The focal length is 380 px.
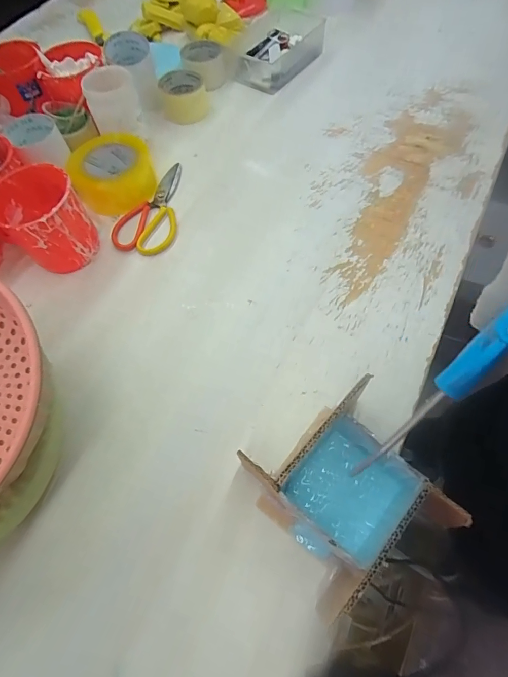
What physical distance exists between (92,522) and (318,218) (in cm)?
52.5

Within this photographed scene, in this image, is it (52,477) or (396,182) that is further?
(396,182)

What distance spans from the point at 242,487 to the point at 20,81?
0.783 m

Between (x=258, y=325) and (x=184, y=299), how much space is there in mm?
115

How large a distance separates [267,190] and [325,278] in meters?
0.209

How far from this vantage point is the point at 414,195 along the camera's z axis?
2.002ft

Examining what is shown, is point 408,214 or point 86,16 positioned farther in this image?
point 86,16

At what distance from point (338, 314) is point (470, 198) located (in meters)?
0.315

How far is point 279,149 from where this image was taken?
0.684 meters

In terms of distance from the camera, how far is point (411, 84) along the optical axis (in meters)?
0.950

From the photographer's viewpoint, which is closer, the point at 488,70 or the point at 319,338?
the point at 319,338

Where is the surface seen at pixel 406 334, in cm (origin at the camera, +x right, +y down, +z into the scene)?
(20.3, -0.5, 50.1)

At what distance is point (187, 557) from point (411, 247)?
515 millimetres

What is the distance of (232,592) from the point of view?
0.398m

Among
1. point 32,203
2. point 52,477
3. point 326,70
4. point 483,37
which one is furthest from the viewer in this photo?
point 483,37

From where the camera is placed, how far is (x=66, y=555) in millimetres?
404

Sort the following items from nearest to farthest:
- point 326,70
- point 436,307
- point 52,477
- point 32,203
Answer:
1. point 52,477
2. point 436,307
3. point 32,203
4. point 326,70

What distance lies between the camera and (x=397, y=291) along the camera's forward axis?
532 mm

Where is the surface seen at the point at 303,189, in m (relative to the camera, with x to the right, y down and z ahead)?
(0.083, -0.251, 0.635)

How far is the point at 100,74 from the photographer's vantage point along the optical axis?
611mm

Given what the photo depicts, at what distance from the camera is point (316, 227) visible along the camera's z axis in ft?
1.958

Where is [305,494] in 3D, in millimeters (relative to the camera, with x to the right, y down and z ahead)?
(54, 163, 391)

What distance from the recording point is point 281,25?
0.824 m
